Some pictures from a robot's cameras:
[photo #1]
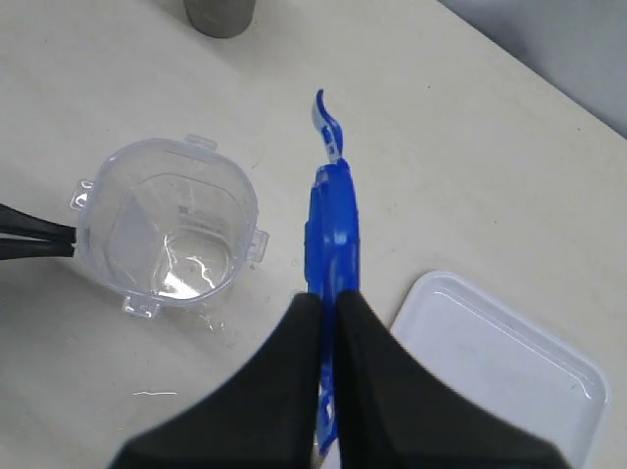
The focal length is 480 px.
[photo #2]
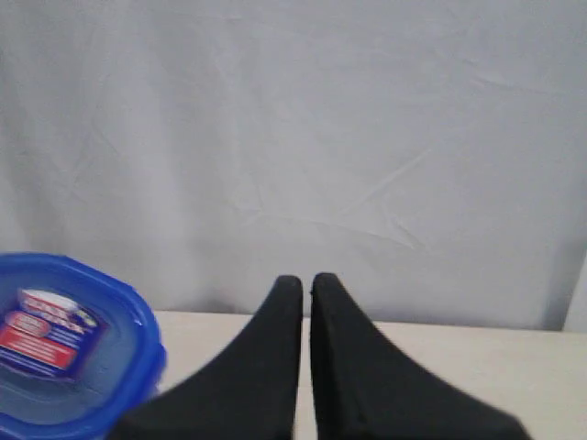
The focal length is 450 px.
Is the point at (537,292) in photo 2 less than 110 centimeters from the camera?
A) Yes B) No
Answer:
A)
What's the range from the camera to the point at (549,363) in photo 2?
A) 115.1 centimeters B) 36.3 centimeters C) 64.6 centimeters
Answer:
C)
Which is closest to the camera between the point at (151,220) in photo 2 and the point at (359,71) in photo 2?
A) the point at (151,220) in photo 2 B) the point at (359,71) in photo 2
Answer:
B)
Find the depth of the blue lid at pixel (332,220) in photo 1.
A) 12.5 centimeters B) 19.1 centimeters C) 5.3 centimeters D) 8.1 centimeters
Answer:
A)
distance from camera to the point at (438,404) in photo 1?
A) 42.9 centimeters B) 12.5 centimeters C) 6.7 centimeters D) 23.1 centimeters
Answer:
C)
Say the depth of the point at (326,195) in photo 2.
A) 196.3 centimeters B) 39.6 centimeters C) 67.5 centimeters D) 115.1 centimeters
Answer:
C)
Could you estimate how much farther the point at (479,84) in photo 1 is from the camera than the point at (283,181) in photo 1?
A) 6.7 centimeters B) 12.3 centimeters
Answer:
A)
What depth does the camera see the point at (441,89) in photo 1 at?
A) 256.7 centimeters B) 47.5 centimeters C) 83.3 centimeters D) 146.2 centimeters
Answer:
B)
